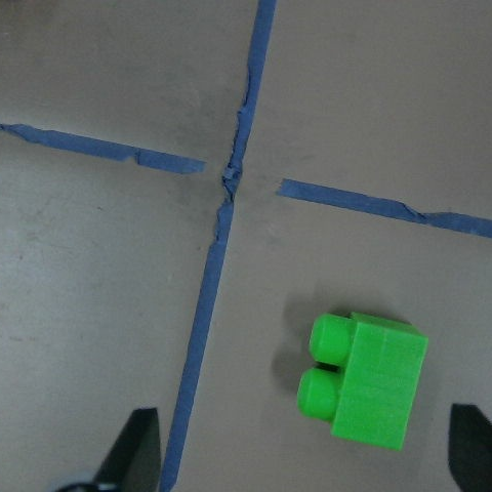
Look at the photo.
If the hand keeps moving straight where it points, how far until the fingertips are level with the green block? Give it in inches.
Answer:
3.3
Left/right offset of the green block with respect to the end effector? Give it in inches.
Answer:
right by 1.5
